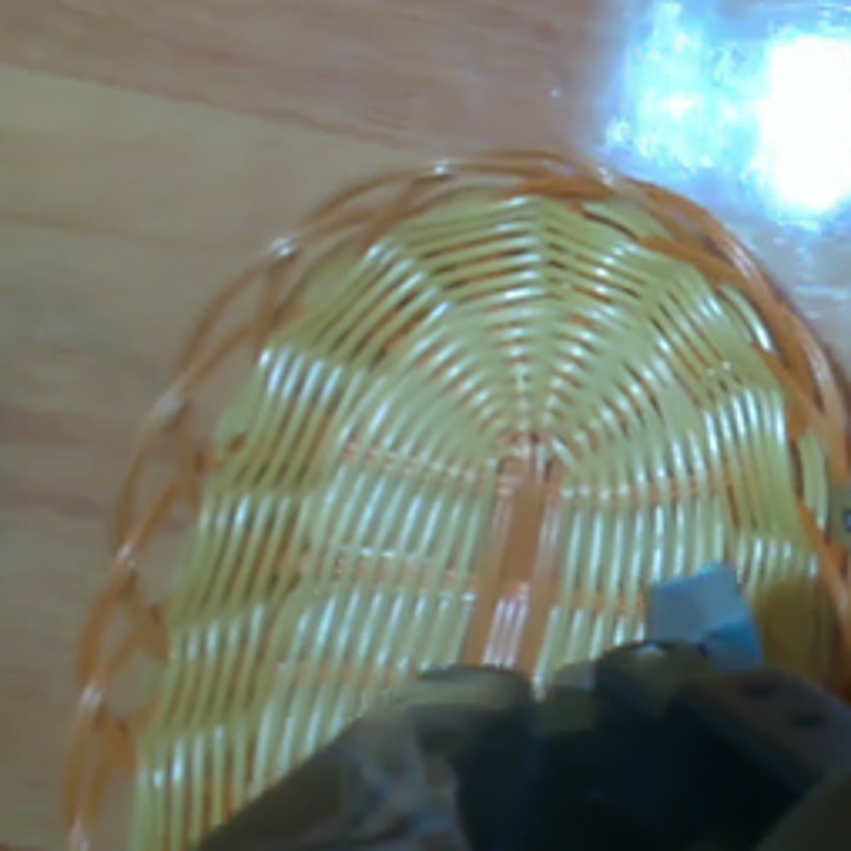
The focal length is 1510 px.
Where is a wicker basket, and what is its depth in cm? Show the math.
Location: (504, 413)
Endpoints: (118, 550), (840, 384)
Size in the image = sqrt((840 - 118)^2 + (550 - 384)^2) = 741 px
Physical size: about 14.4 cm
Depth = focal length * physical size / size in the image = 1510 * 14.4 / 741 = 29.3 cm
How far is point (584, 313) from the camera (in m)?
0.310
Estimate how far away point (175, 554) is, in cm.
30.5
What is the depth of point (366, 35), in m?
0.335
